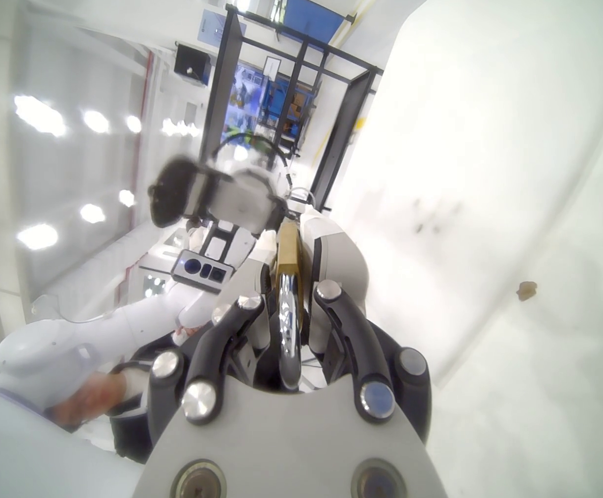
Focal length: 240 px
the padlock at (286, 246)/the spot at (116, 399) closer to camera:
padlock at (286, 246)
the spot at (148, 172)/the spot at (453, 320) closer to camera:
spot at (453, 320)
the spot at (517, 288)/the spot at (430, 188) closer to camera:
spot at (517, 288)
